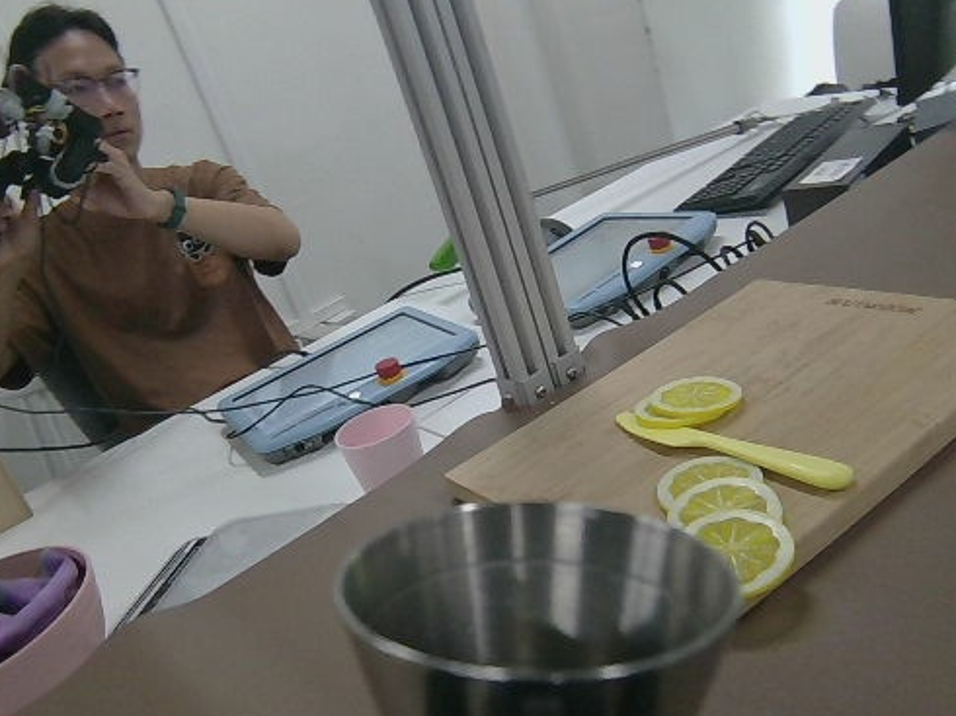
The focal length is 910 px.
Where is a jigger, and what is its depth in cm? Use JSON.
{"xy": [539, 642], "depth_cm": 12.8}
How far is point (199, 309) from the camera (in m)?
1.503
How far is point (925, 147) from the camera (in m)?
0.961
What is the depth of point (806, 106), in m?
1.658
